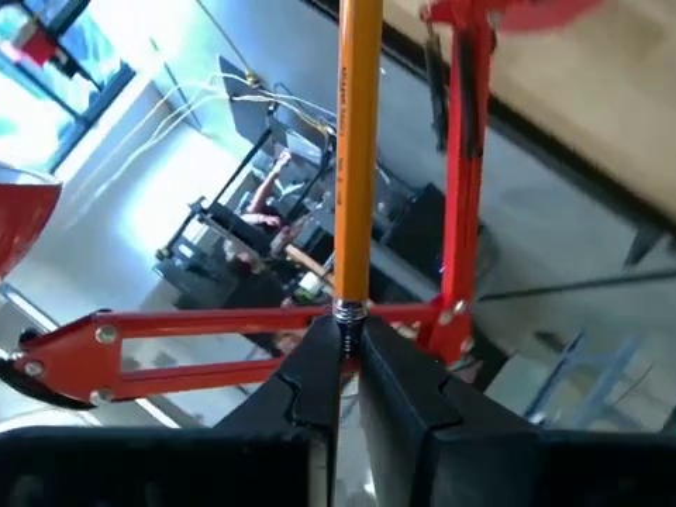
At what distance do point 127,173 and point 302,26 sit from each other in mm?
2994

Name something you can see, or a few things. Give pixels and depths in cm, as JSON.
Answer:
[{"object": "pencil", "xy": [354, 155], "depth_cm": 8.1}]

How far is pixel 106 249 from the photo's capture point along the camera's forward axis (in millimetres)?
4331

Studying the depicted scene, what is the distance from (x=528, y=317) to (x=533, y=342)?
57.3 cm

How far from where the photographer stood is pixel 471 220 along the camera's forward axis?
0.308 m

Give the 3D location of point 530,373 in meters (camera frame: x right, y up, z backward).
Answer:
(1.750, -1.105, -4.272)

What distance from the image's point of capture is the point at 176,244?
3132 millimetres

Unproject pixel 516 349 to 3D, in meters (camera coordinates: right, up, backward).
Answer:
(1.823, -0.996, -4.804)

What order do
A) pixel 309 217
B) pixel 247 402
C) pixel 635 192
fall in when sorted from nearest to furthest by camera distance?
1. pixel 247 402
2. pixel 635 192
3. pixel 309 217

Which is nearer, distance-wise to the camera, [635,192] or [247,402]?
[247,402]

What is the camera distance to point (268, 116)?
344.2cm

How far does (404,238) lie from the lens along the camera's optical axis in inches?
113.99

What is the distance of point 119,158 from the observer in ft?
14.693

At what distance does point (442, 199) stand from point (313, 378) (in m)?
2.973

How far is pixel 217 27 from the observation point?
2806 millimetres

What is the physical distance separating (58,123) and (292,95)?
275.6cm

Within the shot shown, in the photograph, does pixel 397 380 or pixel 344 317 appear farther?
pixel 344 317

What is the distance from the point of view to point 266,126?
3.565 metres
